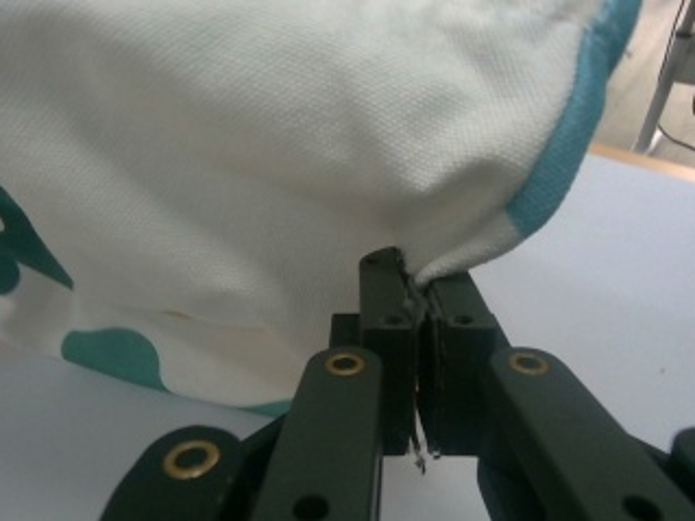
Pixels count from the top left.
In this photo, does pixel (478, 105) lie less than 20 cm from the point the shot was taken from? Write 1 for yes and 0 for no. 1
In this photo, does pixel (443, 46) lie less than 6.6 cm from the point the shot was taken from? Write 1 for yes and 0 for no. 0
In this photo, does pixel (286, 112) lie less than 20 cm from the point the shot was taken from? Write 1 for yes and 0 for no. 1
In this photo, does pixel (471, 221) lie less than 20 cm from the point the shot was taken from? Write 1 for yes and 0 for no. 1
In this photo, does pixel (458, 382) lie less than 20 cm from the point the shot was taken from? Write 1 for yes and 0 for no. 1
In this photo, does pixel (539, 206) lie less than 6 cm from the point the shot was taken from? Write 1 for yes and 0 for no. 0
